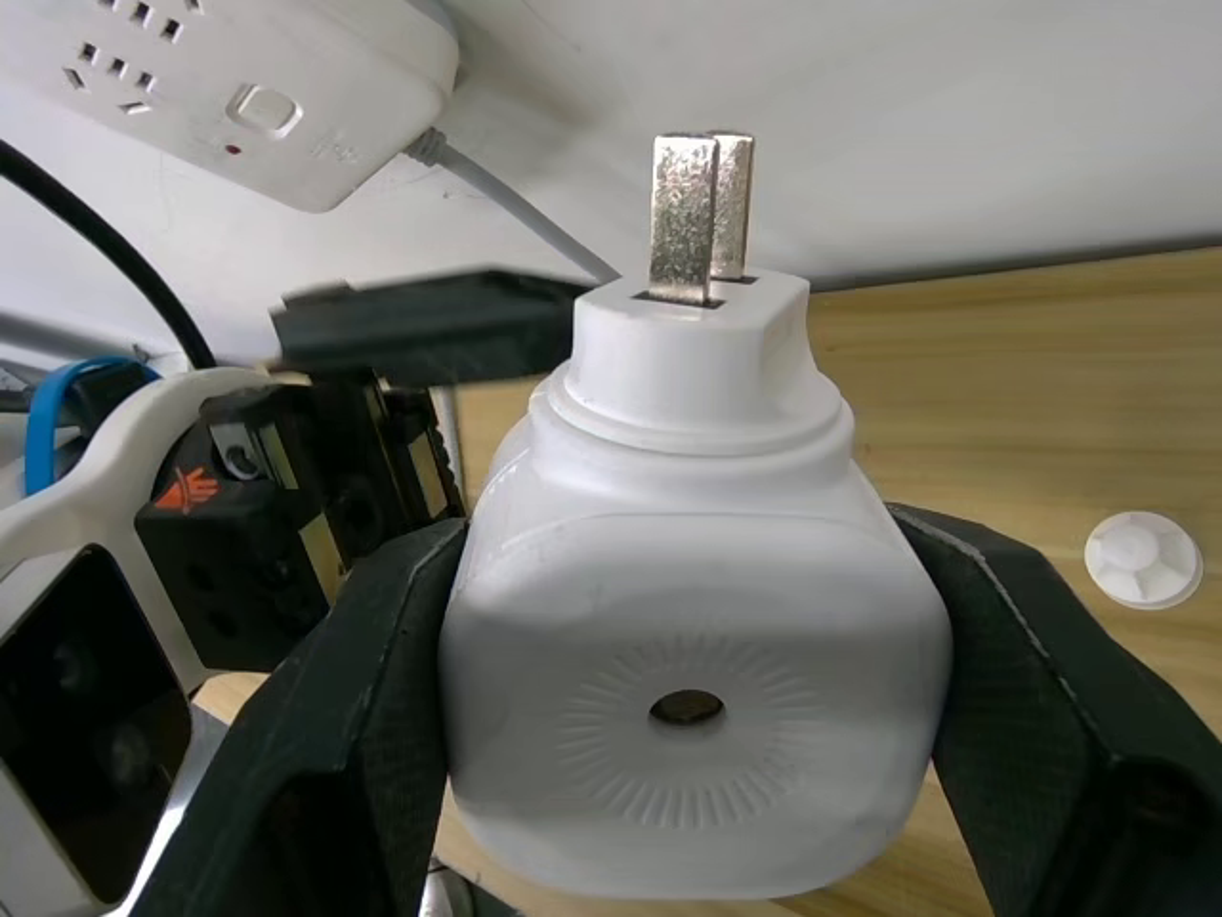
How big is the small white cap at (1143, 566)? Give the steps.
Real size ≈ 2.8 cm
Endpoints: (1143, 512), (1143, 608)
Size in the image = 608 - 512 = 96 px
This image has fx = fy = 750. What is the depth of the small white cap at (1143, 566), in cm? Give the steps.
Depth = focal length · real size / size in the image = 750 · 2.8 / 96 = 21.9 cm
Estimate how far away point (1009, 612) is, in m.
0.070
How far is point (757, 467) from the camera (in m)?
0.074
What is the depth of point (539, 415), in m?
0.084
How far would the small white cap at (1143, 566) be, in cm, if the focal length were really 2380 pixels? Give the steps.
Depth = focal length · real size / size in the image = 2380 · 2.8 / 96 = 69.4 cm
